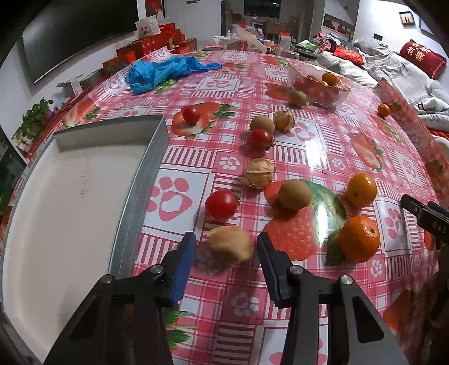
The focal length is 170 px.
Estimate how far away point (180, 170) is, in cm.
16.4
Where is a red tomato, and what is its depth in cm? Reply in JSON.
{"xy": [221, 204], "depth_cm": 12.4}
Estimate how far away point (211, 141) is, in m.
0.19
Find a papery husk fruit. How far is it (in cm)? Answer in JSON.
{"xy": [231, 245], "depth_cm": 10.8}
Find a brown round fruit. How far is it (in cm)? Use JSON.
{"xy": [295, 194], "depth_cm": 12.6}
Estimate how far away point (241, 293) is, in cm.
10.6
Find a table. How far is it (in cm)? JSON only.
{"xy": [331, 157], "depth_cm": 17.9}
